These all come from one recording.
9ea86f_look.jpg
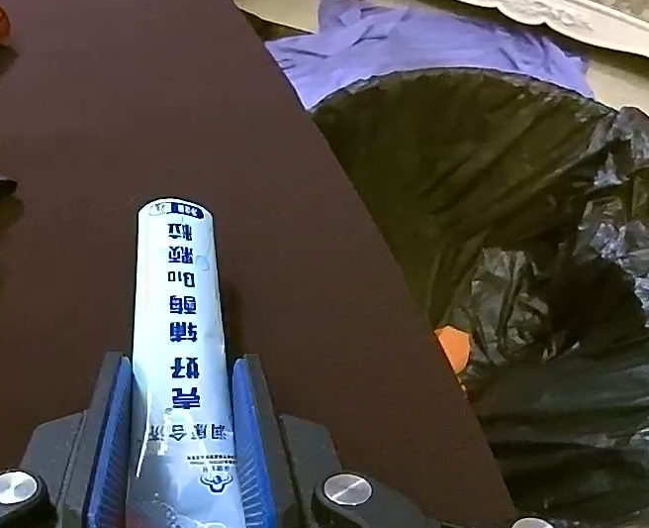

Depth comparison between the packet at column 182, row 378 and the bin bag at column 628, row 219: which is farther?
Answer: bin bag
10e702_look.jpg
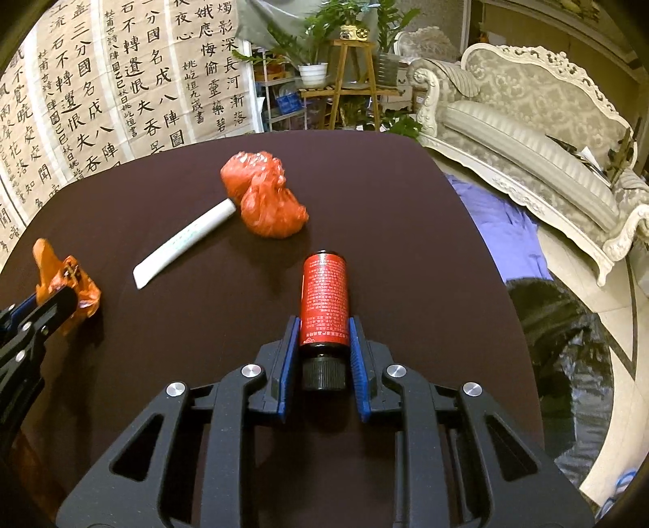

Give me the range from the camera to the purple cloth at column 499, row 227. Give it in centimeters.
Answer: 108.0
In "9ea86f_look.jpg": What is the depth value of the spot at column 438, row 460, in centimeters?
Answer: 12.5
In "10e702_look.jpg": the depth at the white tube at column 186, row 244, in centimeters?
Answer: 16.4
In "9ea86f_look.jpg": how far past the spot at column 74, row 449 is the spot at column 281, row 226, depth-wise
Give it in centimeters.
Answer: 7.9
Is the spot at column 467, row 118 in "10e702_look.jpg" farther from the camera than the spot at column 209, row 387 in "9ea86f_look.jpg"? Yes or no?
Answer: Yes.
